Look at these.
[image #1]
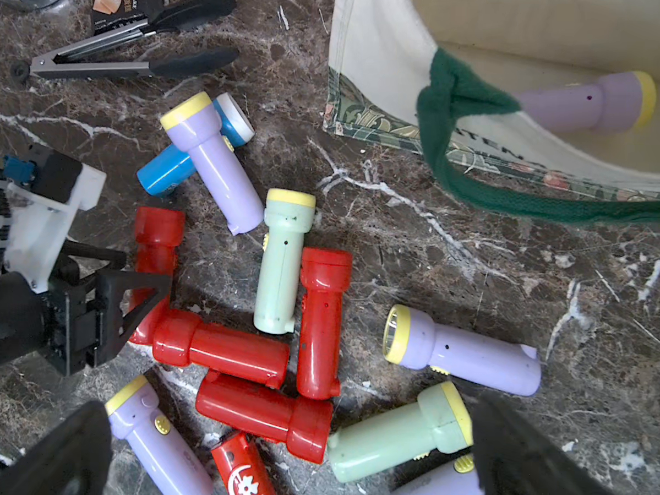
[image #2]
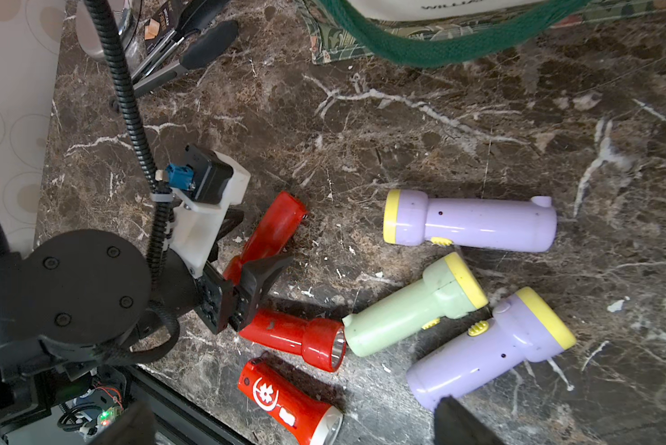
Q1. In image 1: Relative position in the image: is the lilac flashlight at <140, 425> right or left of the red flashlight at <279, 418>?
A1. left

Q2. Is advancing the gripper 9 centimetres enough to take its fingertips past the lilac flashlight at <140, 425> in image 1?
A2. no

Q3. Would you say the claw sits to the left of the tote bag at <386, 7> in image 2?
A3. yes

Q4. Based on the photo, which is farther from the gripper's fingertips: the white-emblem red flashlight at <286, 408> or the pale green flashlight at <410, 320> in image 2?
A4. white-emblem red flashlight

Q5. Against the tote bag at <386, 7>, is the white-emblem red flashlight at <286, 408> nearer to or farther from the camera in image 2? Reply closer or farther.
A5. farther

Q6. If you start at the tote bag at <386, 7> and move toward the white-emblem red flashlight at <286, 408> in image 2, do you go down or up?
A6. down

